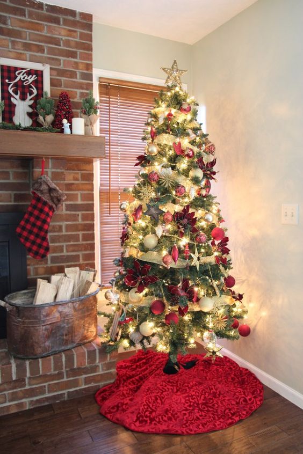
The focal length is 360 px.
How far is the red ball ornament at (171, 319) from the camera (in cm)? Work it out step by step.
Opposite edges: (164, 318), (178, 318)
Actual size ≈ 7.8 cm
Size in pixels = 178 − 164 = 14 px
Depth = focal length × actual size / size in pixels = 360 × 7.8 / 14 = 200.6 cm
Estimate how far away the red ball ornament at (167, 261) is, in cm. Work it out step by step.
Opposite edges: (167, 253), (167, 267)
Actual size ≈ 7.4 cm
Size in pixels = 267 − 253 = 14 px
Depth = focal length × actual size / size in pixels = 360 × 7.4 / 14 = 190.3 cm
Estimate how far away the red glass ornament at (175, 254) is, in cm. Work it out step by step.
Opposite edges: (175, 244), (174, 262)
Actual size ≈ 9.9 cm
Size in pixels = √((175 − 174)² + (262 − 244)²) = 18 px
Depth = focal length × actual size / size in pixels = 360 × 9.9 / 18 = 198.0 cm
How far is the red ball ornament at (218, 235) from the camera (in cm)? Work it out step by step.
Opposite edges: (218, 227), (218, 241)
Actual size ≈ 8.3 cm
Size in pixels = 241 − 227 = 14 px
Depth = focal length × actual size / size in pixels = 360 × 8.3 / 14 = 213.4 cm
